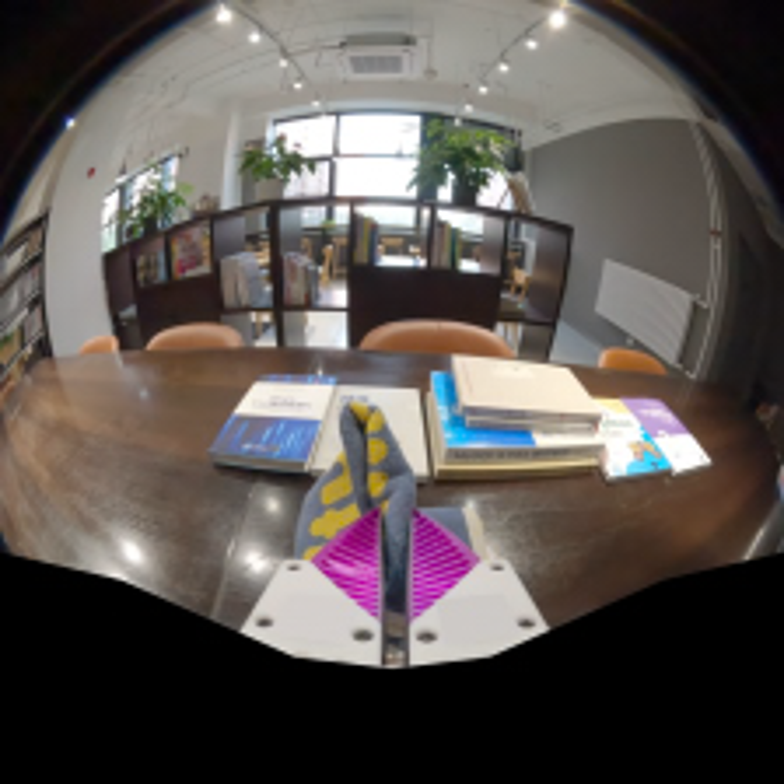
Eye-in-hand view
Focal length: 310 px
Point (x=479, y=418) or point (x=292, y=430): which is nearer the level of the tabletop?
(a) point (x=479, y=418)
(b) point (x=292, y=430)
b
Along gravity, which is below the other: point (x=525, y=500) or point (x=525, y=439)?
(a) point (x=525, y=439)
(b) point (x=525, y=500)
b
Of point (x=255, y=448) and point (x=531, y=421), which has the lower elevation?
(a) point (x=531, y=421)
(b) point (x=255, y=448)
b
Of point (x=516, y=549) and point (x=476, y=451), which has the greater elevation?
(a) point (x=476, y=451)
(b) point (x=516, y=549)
a
